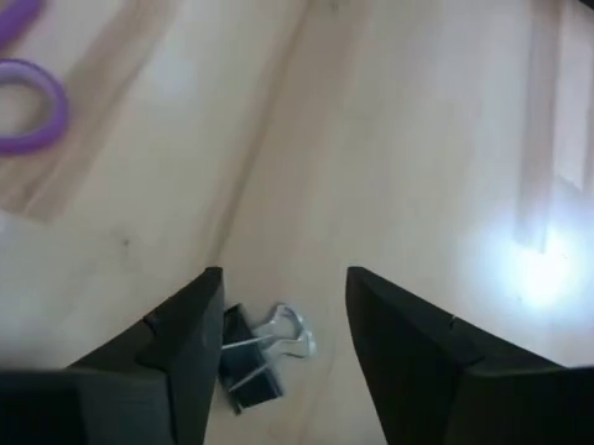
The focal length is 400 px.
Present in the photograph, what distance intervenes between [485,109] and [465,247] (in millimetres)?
88

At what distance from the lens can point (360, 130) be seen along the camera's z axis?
0.198m

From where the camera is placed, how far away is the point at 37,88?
0.459 feet

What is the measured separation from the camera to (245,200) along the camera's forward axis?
0.534 ft

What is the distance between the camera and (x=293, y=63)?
0.191 metres

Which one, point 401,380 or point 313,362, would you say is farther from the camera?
point 313,362

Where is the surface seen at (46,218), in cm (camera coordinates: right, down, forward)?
(-8.7, -0.1, 13.1)

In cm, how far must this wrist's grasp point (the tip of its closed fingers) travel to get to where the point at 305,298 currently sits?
5.5

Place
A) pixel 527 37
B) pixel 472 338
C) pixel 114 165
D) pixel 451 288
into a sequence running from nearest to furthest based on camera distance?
pixel 472 338, pixel 114 165, pixel 451 288, pixel 527 37

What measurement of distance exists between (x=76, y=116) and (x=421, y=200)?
0.157m

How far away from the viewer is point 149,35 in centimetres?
16.5

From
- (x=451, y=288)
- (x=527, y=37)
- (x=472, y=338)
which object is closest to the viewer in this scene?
(x=472, y=338)

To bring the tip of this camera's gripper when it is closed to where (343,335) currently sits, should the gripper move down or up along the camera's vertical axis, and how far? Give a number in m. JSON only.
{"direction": "down", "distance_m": 0.028}

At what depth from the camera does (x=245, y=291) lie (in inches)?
6.06

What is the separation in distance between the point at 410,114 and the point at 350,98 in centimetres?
3.5

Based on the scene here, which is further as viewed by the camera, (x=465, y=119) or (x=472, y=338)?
(x=465, y=119)

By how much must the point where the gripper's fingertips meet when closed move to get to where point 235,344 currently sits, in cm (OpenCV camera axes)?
(-2.2, 2.6, 3.5)

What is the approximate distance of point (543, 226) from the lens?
230 millimetres

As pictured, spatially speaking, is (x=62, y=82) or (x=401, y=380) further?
(x=62, y=82)

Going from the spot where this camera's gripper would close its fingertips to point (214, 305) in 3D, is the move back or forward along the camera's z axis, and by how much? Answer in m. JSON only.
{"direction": "back", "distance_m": 0.023}

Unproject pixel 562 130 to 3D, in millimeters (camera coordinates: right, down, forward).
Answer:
(160, -56, 259)

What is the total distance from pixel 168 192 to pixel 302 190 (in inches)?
2.23

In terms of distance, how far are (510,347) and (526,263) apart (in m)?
0.171

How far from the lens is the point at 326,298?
167 mm

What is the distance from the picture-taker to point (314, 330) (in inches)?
6.37

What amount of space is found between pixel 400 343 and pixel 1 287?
123 millimetres

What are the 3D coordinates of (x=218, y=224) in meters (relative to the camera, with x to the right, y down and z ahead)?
(-0.031, 0.001, 0.156)
